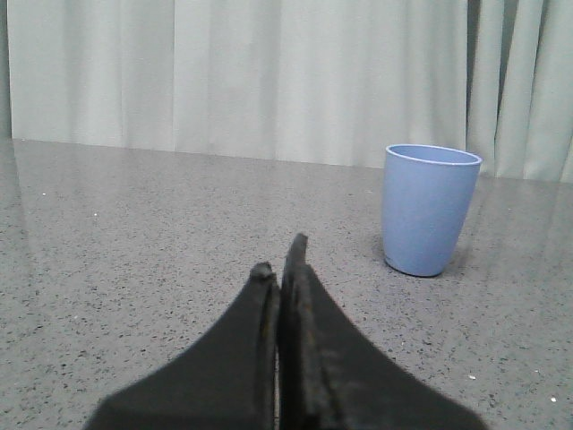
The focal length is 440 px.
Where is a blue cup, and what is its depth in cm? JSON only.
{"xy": [428, 209], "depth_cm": 35.6}
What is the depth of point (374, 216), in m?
0.542
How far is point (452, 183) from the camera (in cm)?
34.7
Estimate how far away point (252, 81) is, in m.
0.757
